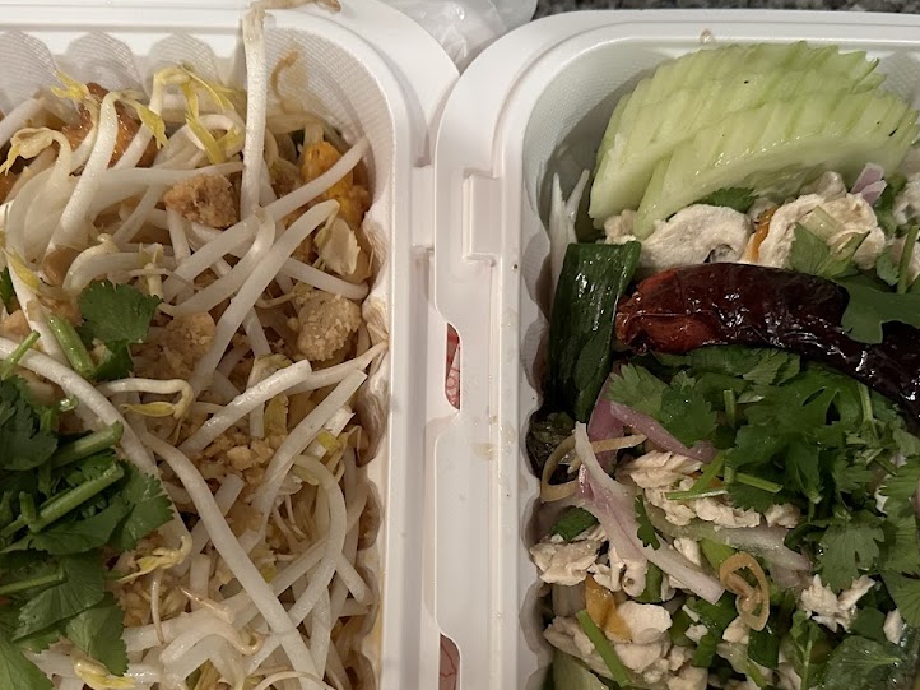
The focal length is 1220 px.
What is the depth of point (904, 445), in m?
0.256
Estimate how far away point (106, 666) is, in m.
0.253
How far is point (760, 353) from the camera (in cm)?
26.0
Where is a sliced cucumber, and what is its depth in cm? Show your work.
Location: (704, 102)
Opposite edges: (596, 158), (860, 54)
Apparent size = √((860 - 596)² + (158 - 54)²) = 284 px
Physical size ≈ 6.3 cm
Depth = focal length · physical size / apparent size = 1220 · 6.3 / 284 = 27.1 cm
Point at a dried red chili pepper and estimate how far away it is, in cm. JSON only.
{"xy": [877, 367], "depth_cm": 25.6}
